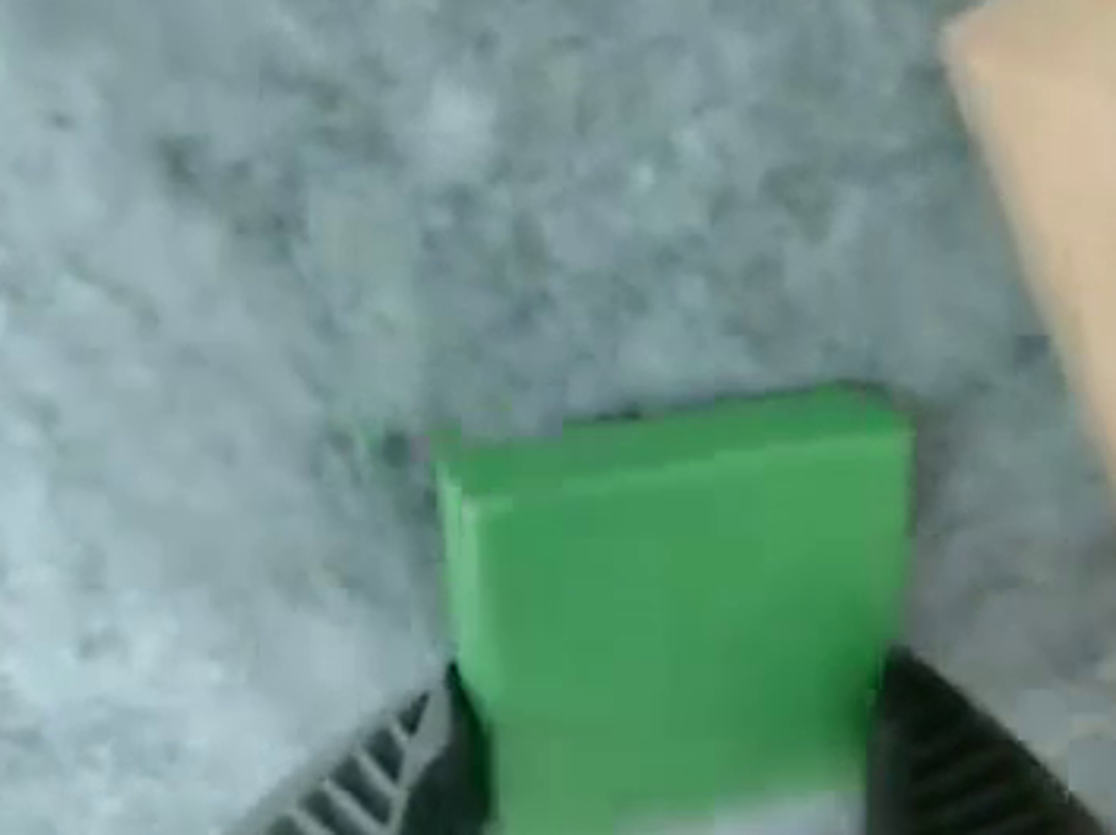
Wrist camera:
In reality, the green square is 33 mm wide.
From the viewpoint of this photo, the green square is 102 mm away.
